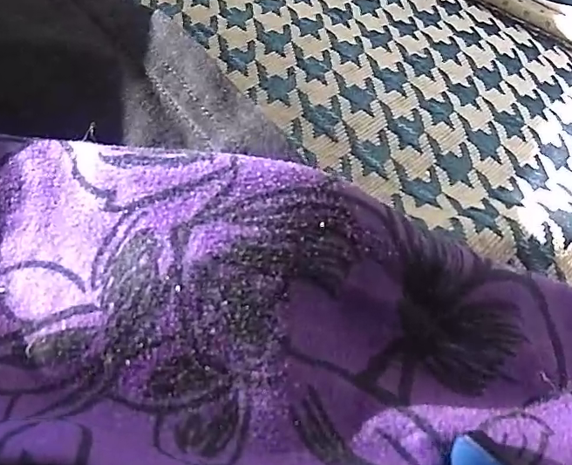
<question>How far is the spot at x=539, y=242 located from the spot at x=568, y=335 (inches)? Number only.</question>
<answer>1.6</answer>
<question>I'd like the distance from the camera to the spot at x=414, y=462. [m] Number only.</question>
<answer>0.145</answer>
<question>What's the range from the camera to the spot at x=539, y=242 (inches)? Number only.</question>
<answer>8.3</answer>
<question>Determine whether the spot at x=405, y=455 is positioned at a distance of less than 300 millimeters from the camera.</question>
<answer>Yes</answer>
